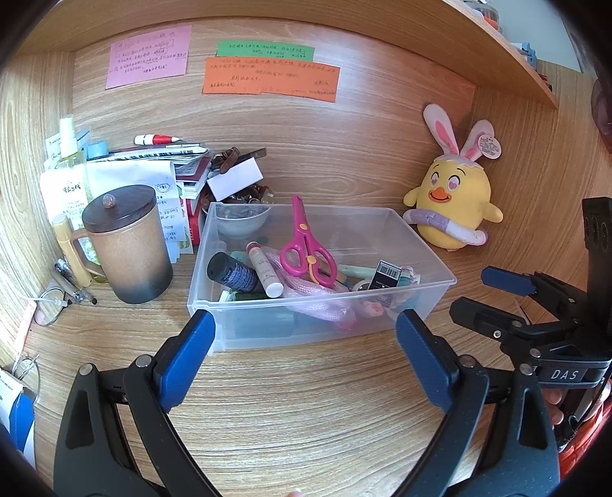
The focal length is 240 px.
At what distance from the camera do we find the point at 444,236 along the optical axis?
35.5cm

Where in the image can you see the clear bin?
(421, 301)

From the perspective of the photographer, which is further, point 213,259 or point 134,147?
point 134,147

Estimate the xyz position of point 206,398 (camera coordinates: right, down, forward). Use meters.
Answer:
(-0.086, 0.131, 0.158)

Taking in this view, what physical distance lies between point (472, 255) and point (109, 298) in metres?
0.63

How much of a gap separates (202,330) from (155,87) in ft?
1.21

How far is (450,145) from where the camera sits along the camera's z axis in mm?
362

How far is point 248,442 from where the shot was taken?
0.440 feet

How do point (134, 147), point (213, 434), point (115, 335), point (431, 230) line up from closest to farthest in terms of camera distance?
point (213, 434) < point (115, 335) < point (134, 147) < point (431, 230)

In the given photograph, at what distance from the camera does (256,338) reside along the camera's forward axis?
0.648 ft

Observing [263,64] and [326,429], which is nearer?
[326,429]

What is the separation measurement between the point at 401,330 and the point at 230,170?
11.00 inches

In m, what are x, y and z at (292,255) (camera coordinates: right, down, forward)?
(-0.013, 0.008, 0.233)

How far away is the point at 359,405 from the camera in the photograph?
0.17 m

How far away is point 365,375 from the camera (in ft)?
0.65

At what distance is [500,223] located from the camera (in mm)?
340

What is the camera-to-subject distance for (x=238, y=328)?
0.18 m

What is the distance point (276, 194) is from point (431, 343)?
0.36 metres
